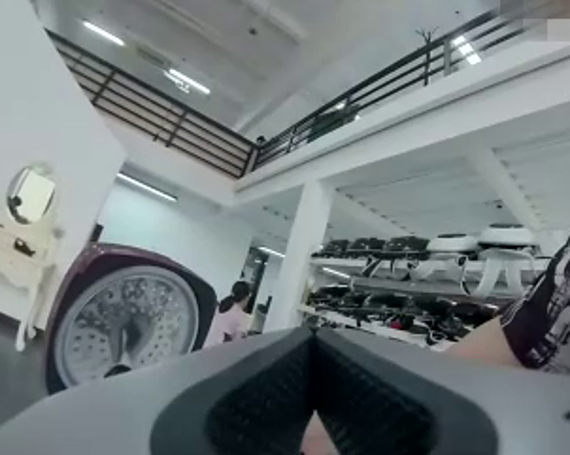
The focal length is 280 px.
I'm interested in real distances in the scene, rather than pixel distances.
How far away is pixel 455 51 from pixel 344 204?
86.47 inches

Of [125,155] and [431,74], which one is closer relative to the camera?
[431,74]

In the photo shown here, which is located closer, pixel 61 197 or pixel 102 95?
pixel 61 197

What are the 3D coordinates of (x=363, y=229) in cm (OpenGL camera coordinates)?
(119.4, -4.2, -427.5)

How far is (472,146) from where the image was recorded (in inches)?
61.30

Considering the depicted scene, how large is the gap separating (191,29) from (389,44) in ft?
14.685

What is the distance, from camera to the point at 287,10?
4648mm

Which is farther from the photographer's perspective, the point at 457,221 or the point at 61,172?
the point at 457,221

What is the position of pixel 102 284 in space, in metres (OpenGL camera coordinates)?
(-0.235, -0.077, -0.341)

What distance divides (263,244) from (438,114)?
503.0cm

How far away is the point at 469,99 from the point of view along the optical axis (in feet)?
4.937

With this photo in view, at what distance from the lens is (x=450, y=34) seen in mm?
2027

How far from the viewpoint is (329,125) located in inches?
134.90

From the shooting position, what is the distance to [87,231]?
2.572 m

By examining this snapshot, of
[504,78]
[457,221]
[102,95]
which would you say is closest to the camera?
[504,78]

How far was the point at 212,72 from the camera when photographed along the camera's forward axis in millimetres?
6814

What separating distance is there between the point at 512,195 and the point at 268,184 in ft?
9.264

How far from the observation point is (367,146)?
2272 millimetres

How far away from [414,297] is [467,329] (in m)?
0.520

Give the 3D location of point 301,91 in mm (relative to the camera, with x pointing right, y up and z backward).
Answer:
(309, 2808, -5474)

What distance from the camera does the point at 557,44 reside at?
947 mm

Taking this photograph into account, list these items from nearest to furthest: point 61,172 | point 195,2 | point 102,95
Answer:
point 61,172 → point 102,95 → point 195,2

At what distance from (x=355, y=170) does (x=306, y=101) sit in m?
3.959
